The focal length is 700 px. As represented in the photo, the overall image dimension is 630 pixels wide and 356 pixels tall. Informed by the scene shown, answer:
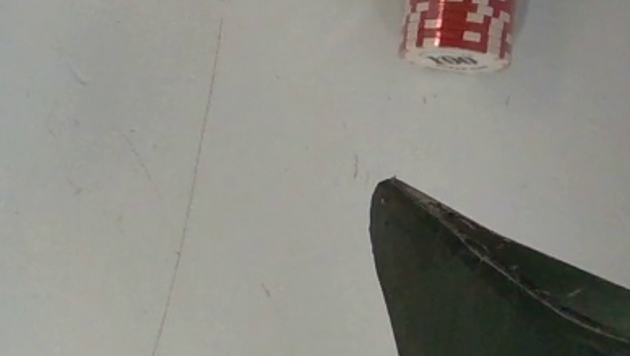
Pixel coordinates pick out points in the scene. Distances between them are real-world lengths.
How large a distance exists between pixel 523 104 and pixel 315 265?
10.2 cm

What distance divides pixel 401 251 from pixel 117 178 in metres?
0.204

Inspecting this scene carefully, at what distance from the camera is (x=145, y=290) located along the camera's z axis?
30.3 centimetres

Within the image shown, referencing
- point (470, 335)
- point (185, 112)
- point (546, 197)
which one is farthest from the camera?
point (185, 112)

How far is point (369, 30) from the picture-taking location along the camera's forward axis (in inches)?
11.79

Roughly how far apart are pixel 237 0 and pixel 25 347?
185 millimetres

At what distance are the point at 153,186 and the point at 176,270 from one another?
3.8cm

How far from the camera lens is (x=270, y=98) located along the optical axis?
0.992ft

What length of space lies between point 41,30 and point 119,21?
4.2cm

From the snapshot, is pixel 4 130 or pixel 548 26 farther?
pixel 4 130

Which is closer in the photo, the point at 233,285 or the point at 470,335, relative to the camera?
the point at 470,335

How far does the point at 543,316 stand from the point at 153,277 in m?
0.239

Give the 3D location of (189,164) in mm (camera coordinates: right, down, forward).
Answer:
(-56, -6, 305)

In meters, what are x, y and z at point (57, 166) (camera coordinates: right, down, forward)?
(-0.120, -0.005, 0.313)

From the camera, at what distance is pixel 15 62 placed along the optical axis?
32.1 cm

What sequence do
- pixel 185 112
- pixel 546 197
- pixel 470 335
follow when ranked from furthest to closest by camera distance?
pixel 185 112, pixel 546 197, pixel 470 335

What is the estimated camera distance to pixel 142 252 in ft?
0.998

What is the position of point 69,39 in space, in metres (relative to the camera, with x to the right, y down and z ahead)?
(-0.118, -0.066, 0.318)

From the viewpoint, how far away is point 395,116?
29.5 centimetres

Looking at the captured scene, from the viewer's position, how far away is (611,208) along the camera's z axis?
282 millimetres

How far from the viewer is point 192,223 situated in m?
0.302

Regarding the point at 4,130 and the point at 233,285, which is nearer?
the point at 233,285

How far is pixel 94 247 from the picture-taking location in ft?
1.008
